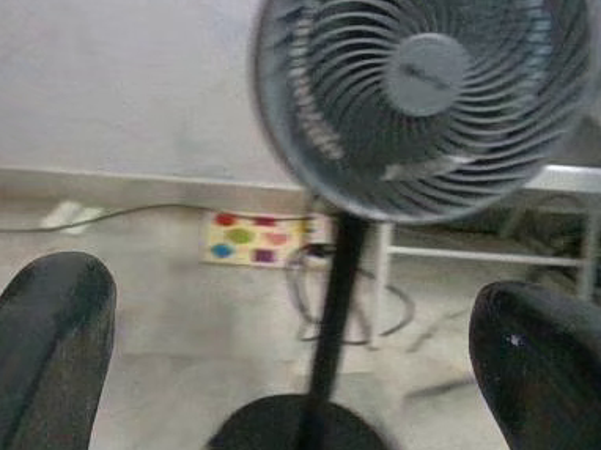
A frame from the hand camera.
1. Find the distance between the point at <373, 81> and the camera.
Depth: 51.9 cm.
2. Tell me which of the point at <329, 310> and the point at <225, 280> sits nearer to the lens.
Going with the point at <329, 310>.
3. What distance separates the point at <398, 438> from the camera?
About 103.2 cm.
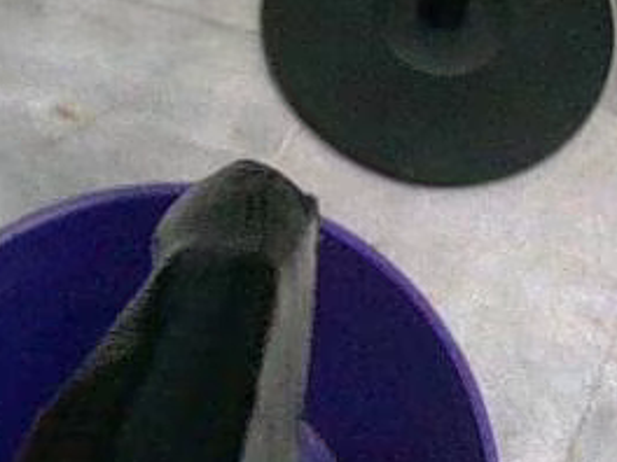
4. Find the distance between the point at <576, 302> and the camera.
Depth: 71.0 cm.
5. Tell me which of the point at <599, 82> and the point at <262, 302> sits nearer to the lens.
Going with the point at <262, 302>.
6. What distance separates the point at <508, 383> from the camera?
About 69.3 cm.
